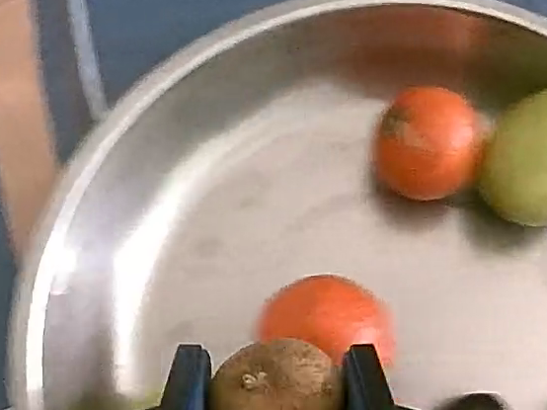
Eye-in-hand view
> With a depth crop keeping only points farther than some threshold, which of the small orange at (428, 137) or the brown round fruit at (273, 400) could be kept while the other is removed?
1) the small orange 2) the brown round fruit
1
> In a depth map coloured red for near and blue for far, would the brown round fruit at (273, 400) be bluer than the small orange at (428, 137)?
1) yes 2) no
2
> Scanning the photo from right to left, which object comes up first: the small orange at (428, 137) or the brown round fruit at (273, 400)?
1) the brown round fruit 2) the small orange
2
> Should I advise someone starting from the small orange at (428, 137) to search to the left in the image for the brown round fruit at (273, 400)?
1) yes 2) no
1
